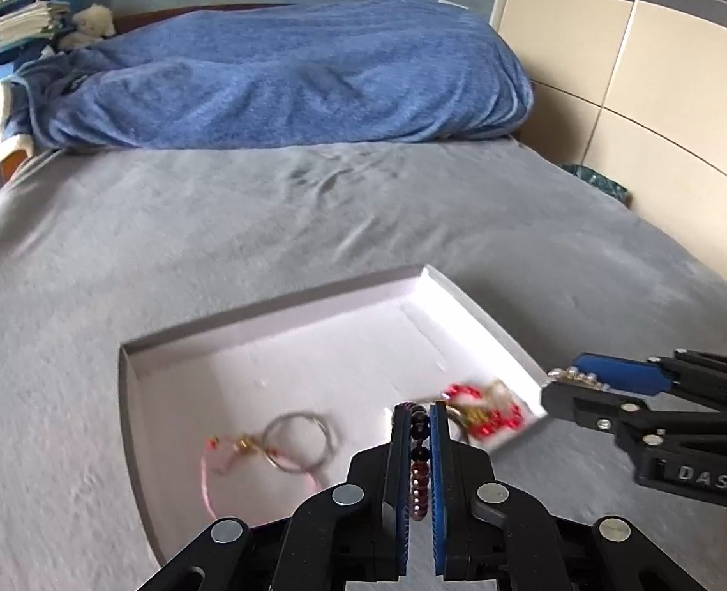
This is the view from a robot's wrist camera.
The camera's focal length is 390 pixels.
The spot at pixel <648, 386> appears at a camera distance of 0.167 metres.
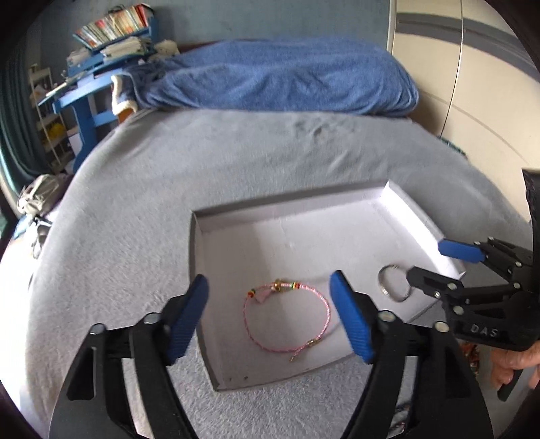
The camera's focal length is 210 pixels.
The spot at pixel <279, 230> appears at a camera distance of 0.256 metres.
